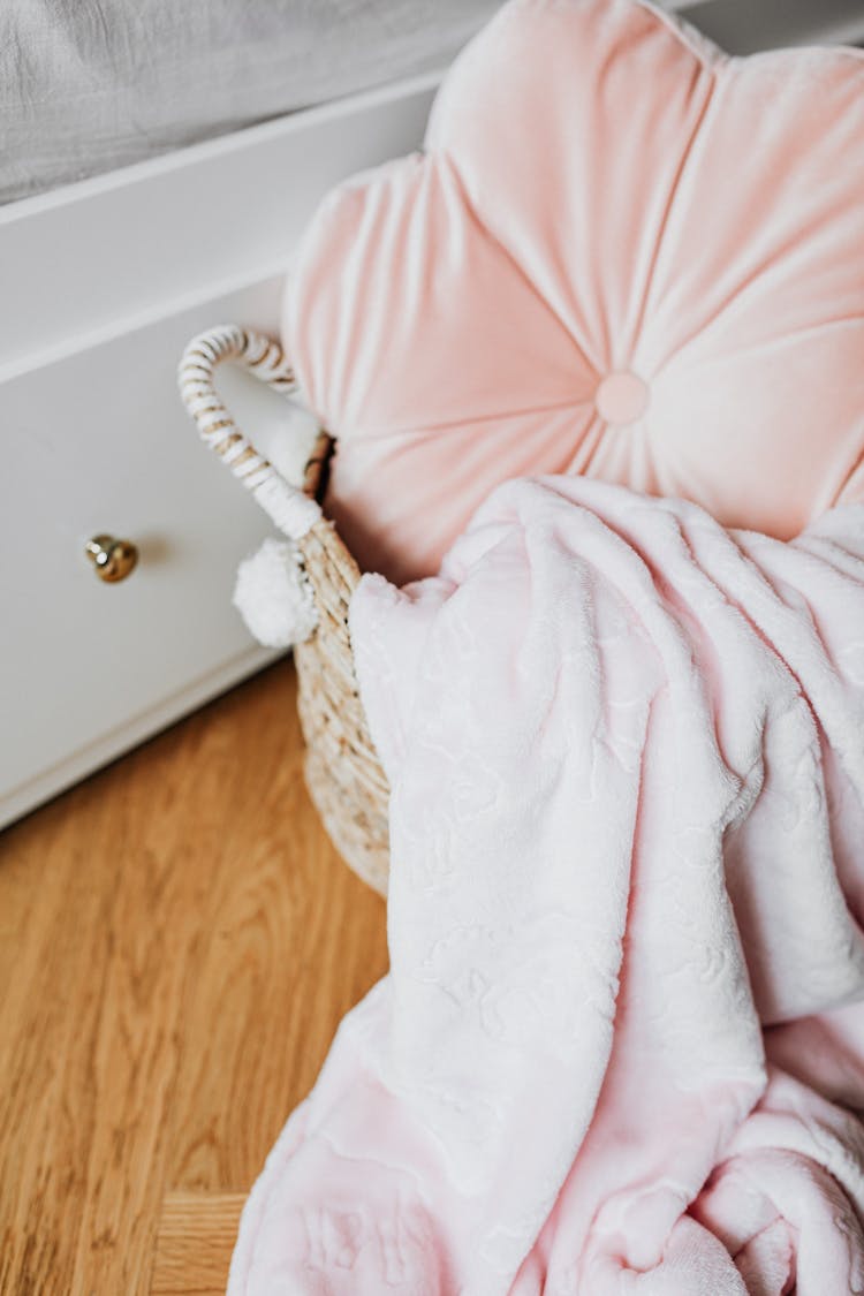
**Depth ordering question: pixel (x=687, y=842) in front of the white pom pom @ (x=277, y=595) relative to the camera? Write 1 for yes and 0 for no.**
1

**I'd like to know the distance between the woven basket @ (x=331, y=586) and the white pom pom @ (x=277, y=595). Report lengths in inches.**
Estimated: 1.9 inches.

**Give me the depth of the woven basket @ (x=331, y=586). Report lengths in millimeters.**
About 937 millimeters from the camera.

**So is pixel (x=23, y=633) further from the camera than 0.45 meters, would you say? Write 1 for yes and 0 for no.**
1

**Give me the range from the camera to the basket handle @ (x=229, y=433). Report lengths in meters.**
It's roughly 0.944 meters from the lens.

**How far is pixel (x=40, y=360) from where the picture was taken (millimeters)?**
It's roughly 953 millimeters from the lens.

